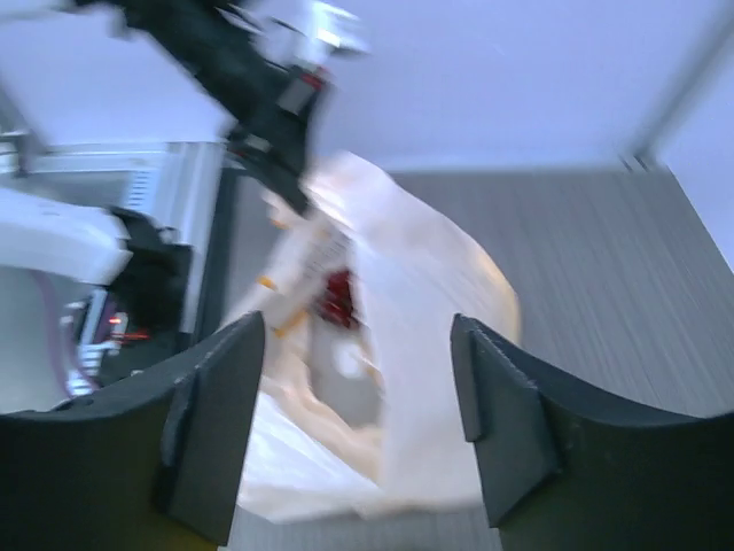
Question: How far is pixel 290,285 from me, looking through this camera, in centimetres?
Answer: It's 46.8 centimetres away.

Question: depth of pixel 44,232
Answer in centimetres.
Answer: That's 37.5 centimetres.

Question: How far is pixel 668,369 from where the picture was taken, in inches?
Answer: Roughly 21.4 inches.

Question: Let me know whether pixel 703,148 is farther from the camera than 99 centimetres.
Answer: No.

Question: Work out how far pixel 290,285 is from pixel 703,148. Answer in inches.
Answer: It comes to 25.8 inches.

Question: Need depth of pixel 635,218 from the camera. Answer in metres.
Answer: It's roughly 0.677 metres from the lens.

